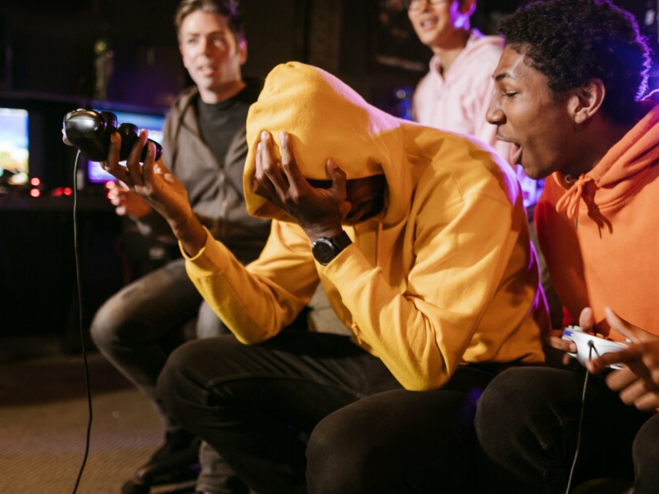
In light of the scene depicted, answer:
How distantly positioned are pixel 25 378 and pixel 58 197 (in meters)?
0.93

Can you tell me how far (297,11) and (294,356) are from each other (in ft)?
12.4

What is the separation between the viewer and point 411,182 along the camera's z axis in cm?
120

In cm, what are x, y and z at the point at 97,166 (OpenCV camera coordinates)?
(-130, -45, 348)

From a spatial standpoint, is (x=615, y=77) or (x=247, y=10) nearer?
(x=615, y=77)

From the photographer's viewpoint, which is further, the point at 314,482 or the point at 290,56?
the point at 290,56

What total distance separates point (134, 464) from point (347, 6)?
4005 mm

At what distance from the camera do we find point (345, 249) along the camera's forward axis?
1.11 m

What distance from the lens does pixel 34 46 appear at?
3.69 metres

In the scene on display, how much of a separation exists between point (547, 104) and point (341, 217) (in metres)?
0.44

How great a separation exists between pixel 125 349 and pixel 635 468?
1425mm

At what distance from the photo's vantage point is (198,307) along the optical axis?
1972 mm

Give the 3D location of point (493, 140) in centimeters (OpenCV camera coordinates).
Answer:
(54, -35, 197)

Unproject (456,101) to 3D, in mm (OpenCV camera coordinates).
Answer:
(462, -532, 2203)

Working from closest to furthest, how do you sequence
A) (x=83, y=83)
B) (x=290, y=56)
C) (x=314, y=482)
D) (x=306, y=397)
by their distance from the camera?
(x=314, y=482), (x=306, y=397), (x=83, y=83), (x=290, y=56)

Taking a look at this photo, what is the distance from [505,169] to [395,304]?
38 cm

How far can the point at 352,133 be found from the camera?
114 cm

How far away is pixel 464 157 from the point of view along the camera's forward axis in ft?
3.93

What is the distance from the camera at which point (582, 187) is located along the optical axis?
1114 millimetres

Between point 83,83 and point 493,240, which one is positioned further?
point 83,83

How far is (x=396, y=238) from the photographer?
1.25m

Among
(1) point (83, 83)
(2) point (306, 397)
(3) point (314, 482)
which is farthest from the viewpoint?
(1) point (83, 83)

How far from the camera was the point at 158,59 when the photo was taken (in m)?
3.77
